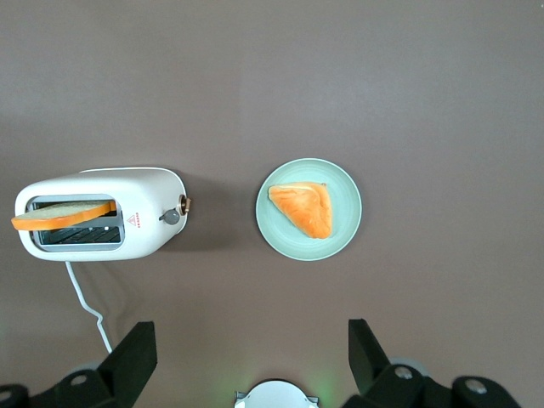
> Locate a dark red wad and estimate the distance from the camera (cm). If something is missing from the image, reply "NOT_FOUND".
NOT_FOUND
